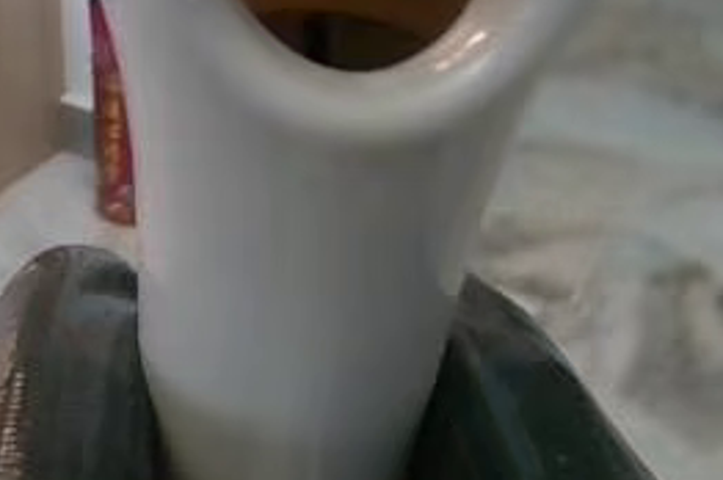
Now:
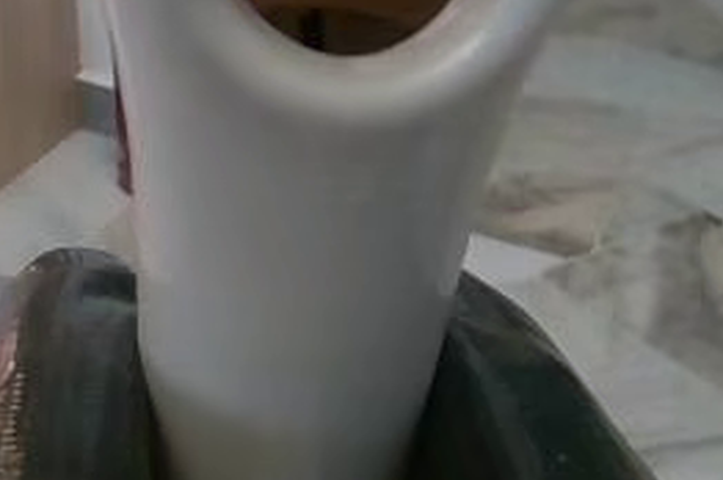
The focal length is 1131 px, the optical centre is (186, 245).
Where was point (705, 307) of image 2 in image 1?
[684, 361]
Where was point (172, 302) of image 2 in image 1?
on the gripper
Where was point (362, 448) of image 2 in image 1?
on the gripper
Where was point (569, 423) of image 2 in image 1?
on the gripper
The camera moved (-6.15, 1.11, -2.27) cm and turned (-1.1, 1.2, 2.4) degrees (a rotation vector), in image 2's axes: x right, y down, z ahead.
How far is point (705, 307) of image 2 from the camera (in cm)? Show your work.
Match in image 1: (684, 361)
Lens distortion: small
With the camera's turn undone = (684, 361) rotated by (1.1, -1.2, -2.4) degrees = (659, 318)
Shift in x = 659 - 705 = -46 px
Pixels from centre = 659 - 186 = 473 px
Depth = (focal length * move right - pixels from centre * move ahead) / shift = (1131 * (-6.15) - 473 * (-2.27)) / (-46) = (-6955.65 - (-1073.71)) / (-46) = -5881.94 / (-46) = 127.9 cm
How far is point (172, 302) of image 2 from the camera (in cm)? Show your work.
Match in image 1: it moves with the camera, so can't triangulate
Depth by eye: about 7.0 cm
